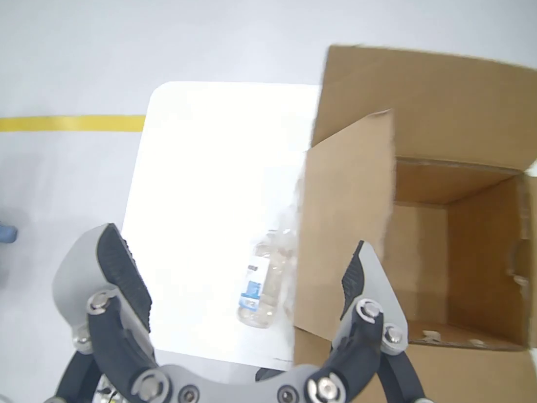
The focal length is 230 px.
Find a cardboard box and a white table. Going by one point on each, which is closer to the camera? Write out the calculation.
Cardboard box: pixel (475, 245), depth ≈ 34.9 cm
White table: pixel (191, 167), depth ≈ 50.8 cm
Comparison: 34.9 < 50.8
Answer: cardboard box
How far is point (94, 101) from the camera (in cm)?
128.9
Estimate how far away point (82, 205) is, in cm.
118.9
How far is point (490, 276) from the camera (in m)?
0.315
